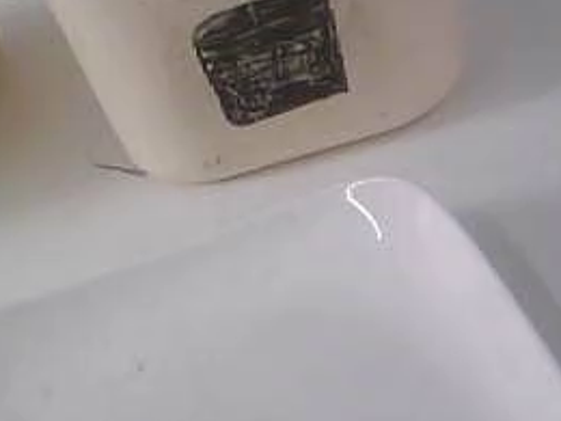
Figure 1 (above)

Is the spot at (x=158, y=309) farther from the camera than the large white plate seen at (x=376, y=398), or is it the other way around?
The spot at (x=158, y=309)
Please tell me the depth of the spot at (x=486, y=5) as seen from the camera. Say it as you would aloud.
Fifty-two centimetres
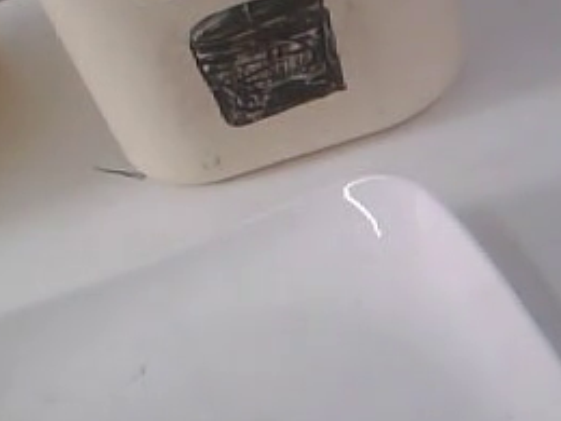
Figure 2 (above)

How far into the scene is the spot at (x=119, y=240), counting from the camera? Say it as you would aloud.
Forty-six centimetres
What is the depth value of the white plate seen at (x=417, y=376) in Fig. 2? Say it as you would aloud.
Thirty-four centimetres
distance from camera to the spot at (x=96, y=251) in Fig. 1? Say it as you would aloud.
Forty-five centimetres
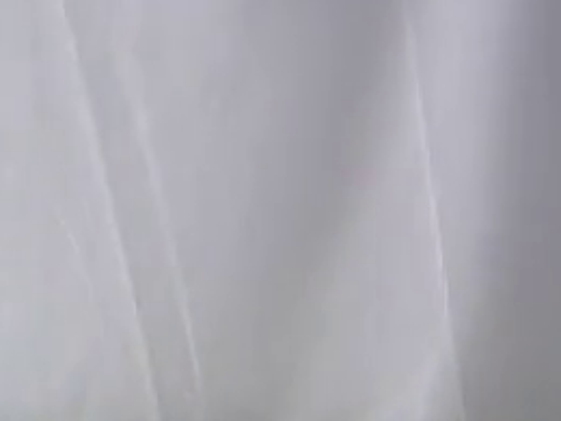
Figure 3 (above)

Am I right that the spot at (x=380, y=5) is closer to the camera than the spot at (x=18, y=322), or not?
Yes
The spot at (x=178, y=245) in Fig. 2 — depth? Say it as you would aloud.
Forty-four centimetres
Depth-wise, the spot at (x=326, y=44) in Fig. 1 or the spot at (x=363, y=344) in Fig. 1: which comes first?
The spot at (x=363, y=344) in Fig. 1
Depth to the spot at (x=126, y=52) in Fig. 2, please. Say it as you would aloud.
Forty-one centimetres
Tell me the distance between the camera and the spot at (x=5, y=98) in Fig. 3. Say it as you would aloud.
Eighty-three centimetres
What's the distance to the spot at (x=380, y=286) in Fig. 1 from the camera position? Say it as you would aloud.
Thirty-eight centimetres
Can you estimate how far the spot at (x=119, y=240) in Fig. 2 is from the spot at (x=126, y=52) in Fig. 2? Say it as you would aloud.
Nine centimetres
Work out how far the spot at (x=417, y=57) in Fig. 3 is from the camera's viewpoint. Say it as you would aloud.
Seventy centimetres
